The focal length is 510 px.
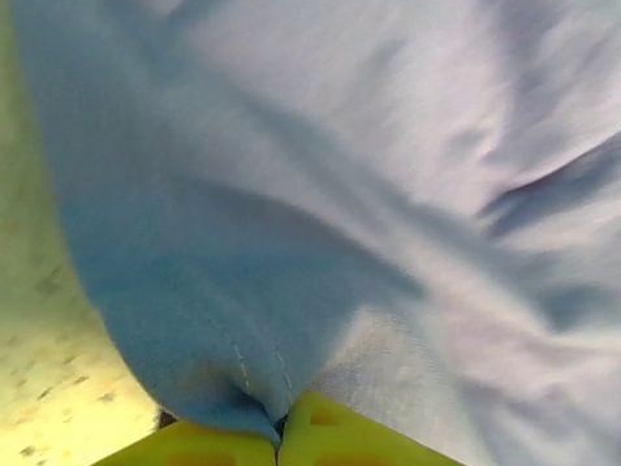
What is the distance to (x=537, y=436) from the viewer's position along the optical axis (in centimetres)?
19.6

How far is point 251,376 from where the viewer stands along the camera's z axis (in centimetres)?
8.7

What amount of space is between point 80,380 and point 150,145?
0.186 ft

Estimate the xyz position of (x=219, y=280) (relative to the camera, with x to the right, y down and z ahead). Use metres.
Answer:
(-0.020, 0.010, 0.110)

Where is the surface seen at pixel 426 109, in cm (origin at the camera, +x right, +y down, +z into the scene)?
(3.4, -3.7, 15.4)

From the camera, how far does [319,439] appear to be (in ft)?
0.235

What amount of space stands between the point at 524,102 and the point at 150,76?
11.7 cm

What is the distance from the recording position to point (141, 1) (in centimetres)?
11.0

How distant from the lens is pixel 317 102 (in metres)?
0.136

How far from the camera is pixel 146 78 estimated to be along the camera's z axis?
110 mm

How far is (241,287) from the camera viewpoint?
0.365ft

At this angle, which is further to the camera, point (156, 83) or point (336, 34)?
point (336, 34)

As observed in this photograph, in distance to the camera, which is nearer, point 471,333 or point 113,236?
point 113,236

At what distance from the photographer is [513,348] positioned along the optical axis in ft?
0.605

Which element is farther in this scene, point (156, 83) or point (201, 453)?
point (156, 83)

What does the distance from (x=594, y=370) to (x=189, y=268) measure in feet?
0.602

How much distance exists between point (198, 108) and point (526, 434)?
0.166 m

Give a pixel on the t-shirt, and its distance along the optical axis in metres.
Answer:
(375, 158), 0.147 metres
